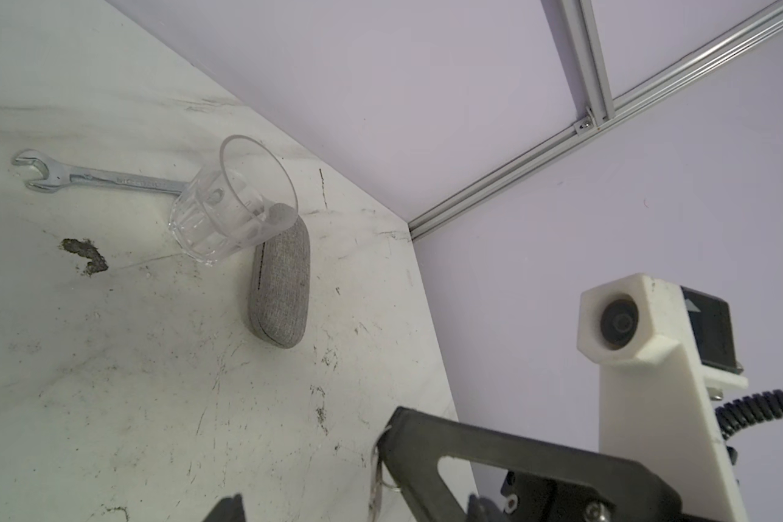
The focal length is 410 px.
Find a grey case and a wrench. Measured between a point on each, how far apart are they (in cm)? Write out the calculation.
Grey case: at (280, 278), depth ~ 40.3 cm
Wrench: at (61, 174), depth ~ 30.1 cm
Difference across the image ~ 15.6 cm
Depth difference = 40.3 - 30.1 = 10.2 cm
Distance = sqrt(difference across the image**2 + depth difference**2) = sqrt(15.6**2 + 10.2**2) = 18.6 cm
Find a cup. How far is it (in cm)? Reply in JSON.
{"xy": [235, 207], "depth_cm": 31.8}
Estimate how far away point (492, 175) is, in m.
0.80
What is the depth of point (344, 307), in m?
0.54
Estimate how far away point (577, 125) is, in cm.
71.6
